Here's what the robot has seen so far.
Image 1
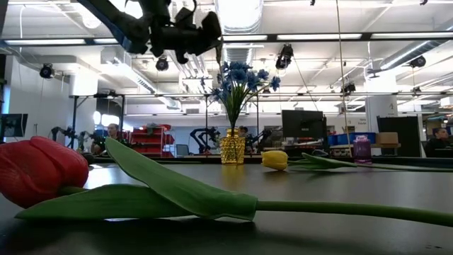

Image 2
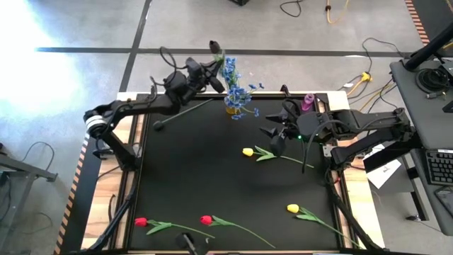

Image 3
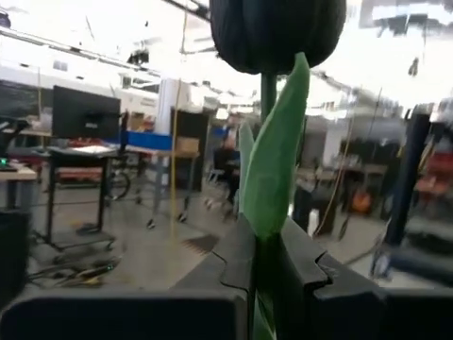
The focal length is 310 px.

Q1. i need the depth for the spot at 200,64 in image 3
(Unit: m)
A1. 5.07

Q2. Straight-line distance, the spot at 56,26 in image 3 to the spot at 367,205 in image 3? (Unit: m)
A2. 5.19

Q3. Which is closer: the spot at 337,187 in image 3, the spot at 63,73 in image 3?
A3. spot at 63,73 in image 3

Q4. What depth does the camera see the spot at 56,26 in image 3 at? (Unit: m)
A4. 3.88

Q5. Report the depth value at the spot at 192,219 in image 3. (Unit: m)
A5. 4.52

